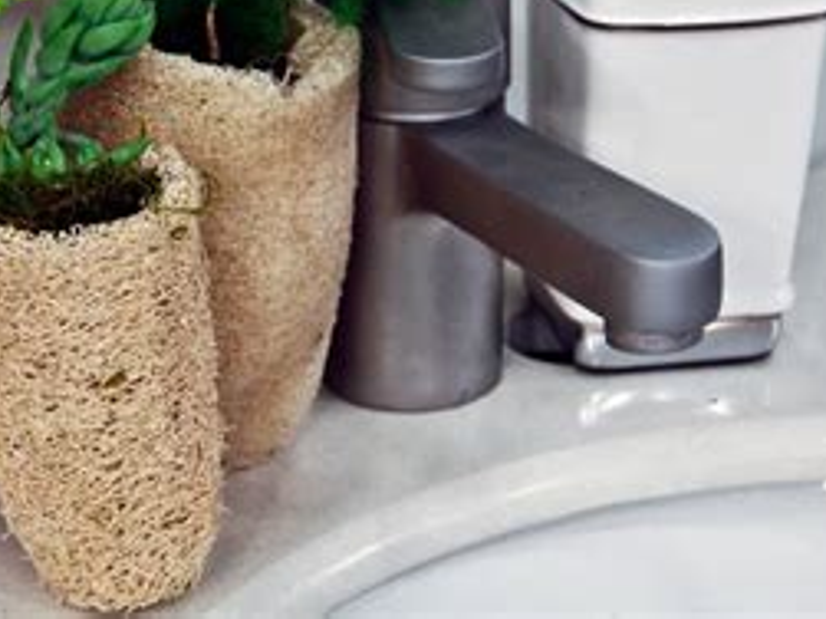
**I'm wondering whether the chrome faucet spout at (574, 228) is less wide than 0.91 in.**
No.

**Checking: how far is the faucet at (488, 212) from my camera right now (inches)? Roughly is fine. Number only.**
47

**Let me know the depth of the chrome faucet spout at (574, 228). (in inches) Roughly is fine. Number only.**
45

